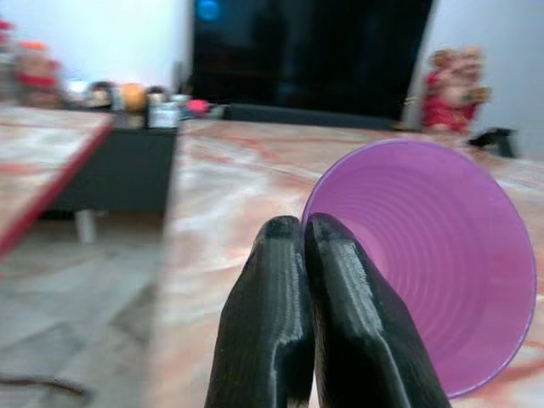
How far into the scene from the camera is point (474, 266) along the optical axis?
123mm

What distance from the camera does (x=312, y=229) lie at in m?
0.088

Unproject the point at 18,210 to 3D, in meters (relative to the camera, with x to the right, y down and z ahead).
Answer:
(-0.269, 0.009, 0.359)

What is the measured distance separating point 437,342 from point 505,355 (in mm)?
22

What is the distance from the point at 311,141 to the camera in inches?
30.41

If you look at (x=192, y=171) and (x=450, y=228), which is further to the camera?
(x=192, y=171)

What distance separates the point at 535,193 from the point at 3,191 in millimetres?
800

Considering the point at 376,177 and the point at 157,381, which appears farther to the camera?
the point at 157,381

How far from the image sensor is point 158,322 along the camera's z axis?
24.4 centimetres

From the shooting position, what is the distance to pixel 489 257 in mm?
120

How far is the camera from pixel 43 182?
16.73 inches

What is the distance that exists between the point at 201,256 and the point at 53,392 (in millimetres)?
864

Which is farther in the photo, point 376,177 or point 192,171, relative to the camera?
point 192,171

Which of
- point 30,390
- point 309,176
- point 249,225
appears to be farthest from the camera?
point 30,390

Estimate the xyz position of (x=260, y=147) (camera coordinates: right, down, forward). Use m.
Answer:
(-0.025, -0.105, 0.663)

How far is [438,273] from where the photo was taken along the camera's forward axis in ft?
0.441

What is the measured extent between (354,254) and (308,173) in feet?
1.593

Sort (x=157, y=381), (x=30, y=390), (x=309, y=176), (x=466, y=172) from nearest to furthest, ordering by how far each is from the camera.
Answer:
(x=466, y=172), (x=157, y=381), (x=309, y=176), (x=30, y=390)

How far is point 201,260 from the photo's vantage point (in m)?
0.312

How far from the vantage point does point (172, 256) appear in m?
0.315

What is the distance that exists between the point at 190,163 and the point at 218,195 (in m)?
0.123

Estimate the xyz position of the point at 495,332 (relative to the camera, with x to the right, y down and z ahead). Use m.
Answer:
(0.068, 0.040, 0.104)

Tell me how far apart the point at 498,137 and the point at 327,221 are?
3.127 ft
